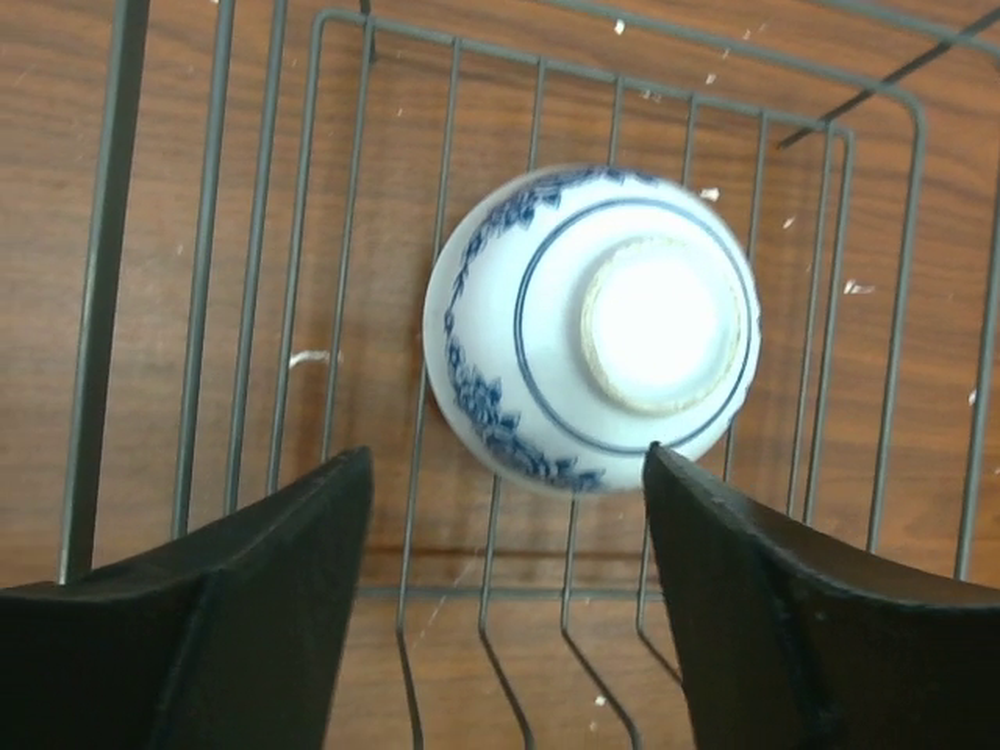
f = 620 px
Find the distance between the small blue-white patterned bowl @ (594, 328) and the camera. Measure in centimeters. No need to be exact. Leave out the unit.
16
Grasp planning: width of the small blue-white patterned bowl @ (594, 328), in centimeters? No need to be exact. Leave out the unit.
11
